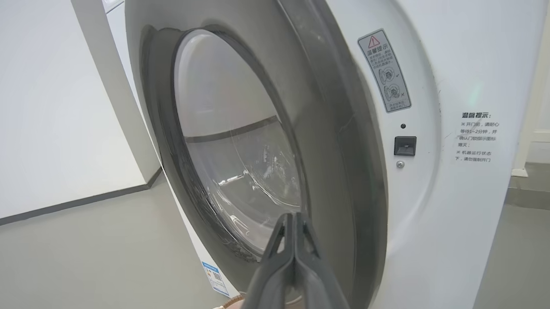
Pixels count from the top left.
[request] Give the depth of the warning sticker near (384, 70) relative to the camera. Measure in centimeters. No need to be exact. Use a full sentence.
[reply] The distance between the lens and the warning sticker near (384, 70) is 24 centimeters.
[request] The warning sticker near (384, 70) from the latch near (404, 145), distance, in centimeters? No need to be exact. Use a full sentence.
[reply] distance from the warning sticker near (384, 70) to the latch near (404, 145) is roughly 8 centimeters
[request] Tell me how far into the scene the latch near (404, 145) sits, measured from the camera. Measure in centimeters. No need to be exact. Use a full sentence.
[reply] The latch near (404, 145) is at a depth of 26 centimeters.
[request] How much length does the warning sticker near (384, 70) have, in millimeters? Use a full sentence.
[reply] Physically, the warning sticker near (384, 70) is about 79 millimeters in length.
